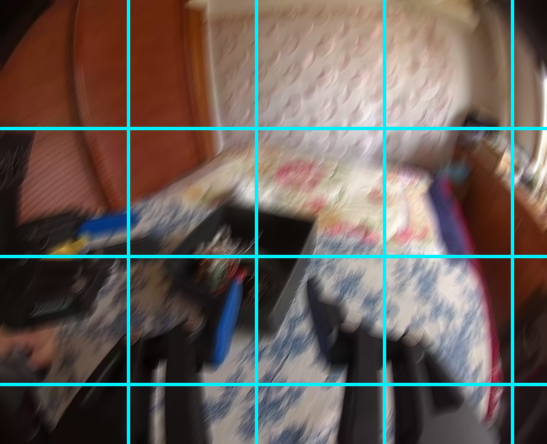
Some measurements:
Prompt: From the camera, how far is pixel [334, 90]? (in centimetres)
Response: 151.3 centimetres.

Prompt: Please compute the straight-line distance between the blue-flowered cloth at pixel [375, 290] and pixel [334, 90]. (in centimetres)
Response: 189.7 centimetres.

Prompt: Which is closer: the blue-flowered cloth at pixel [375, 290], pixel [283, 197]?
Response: The blue-flowered cloth at pixel [375, 290].

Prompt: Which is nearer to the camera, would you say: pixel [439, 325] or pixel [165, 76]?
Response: Pixel [439, 325].

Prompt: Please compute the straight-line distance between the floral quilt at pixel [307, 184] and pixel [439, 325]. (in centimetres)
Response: 91.9 centimetres.

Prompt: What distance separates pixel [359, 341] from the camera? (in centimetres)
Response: 6.1 centimetres.

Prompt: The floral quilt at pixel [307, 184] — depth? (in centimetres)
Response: 102.1 centimetres.

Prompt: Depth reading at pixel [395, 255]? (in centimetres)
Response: 25.5 centimetres.

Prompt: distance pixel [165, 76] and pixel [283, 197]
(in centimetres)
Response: 95.7 centimetres.

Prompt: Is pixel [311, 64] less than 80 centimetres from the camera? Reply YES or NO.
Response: NO.

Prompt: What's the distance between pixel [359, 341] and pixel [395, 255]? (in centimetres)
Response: 24.0 centimetres.

